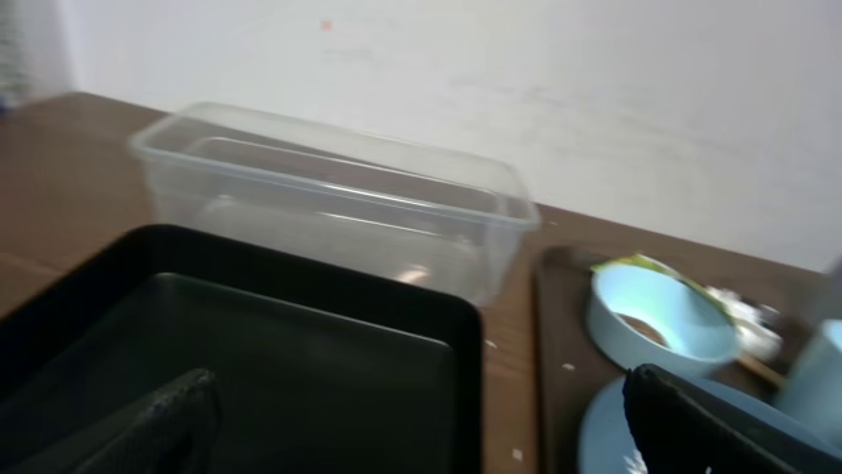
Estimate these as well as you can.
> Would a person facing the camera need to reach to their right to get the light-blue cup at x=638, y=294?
no
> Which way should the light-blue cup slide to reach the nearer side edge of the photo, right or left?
right
